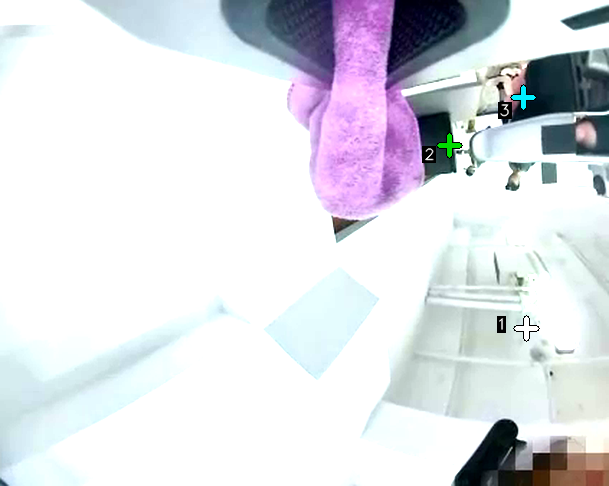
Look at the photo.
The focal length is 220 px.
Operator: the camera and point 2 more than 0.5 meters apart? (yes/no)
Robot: Yes.
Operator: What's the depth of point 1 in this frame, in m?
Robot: 1.71 meters.
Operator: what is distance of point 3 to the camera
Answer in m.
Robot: 0.08 meters.
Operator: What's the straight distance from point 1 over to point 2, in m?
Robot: 2.37 meters.
